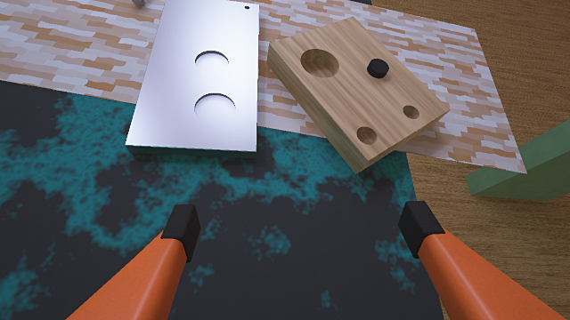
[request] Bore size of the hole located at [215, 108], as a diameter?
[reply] around 0.038 m
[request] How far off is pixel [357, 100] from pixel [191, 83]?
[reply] around 0.165 m
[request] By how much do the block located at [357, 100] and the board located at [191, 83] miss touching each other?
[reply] around 0.010 m
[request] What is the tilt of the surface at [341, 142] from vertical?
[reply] around 0°
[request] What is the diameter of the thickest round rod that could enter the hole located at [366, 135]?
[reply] around 0.020 m
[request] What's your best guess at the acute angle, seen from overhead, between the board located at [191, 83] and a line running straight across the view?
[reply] around 88°
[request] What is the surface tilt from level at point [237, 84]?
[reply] around 0°
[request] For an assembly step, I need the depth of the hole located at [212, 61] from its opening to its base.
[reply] around 0.004 m
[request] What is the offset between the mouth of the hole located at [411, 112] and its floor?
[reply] around 0.010 m
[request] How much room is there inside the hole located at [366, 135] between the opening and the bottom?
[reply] around 0.011 m
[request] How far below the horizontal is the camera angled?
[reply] around 61°
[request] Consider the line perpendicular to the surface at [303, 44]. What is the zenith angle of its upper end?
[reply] around 0°
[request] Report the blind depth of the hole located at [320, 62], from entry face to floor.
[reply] around 0.018 m
